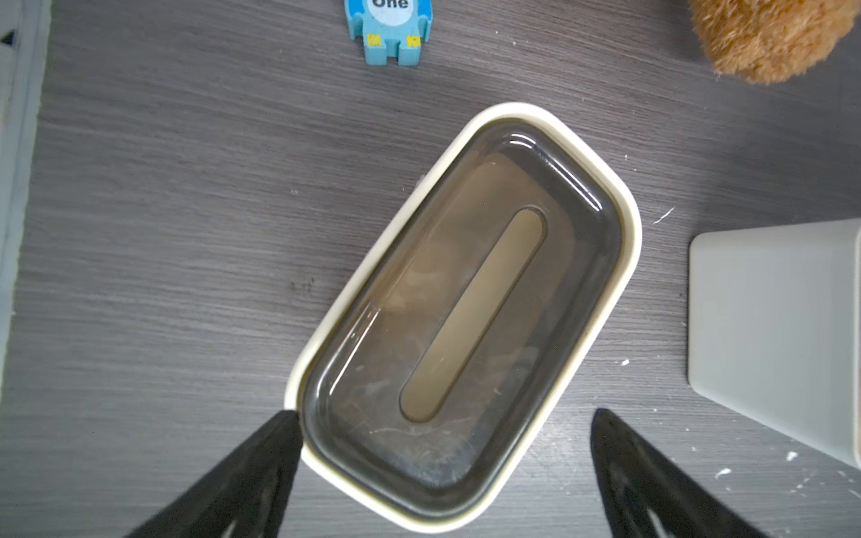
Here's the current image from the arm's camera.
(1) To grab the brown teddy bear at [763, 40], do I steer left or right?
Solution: right
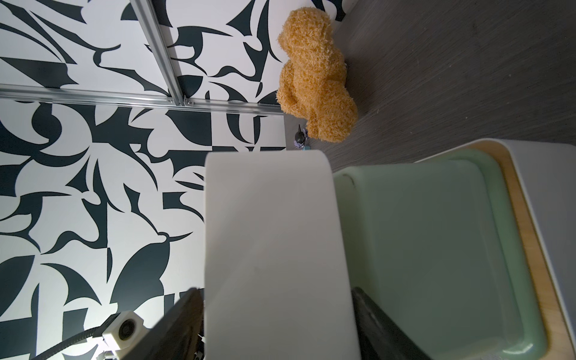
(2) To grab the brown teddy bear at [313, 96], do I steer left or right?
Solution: right
